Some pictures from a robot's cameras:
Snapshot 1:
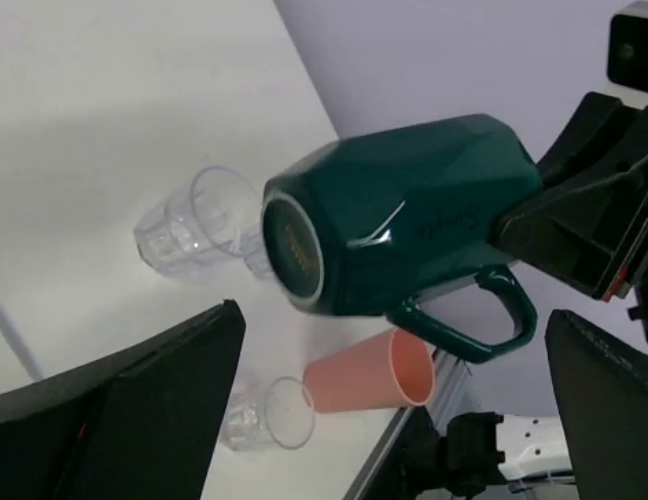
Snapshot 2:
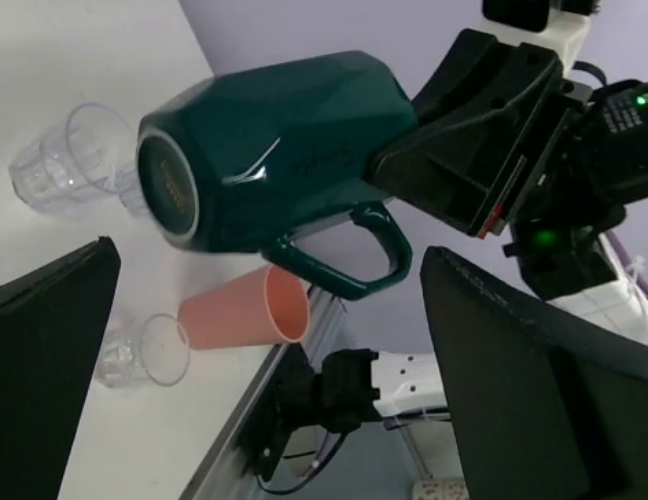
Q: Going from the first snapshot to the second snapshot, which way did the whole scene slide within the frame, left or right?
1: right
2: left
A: 2
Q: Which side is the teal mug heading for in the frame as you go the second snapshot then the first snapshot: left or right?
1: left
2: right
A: 2
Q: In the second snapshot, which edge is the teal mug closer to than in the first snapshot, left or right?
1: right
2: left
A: 2
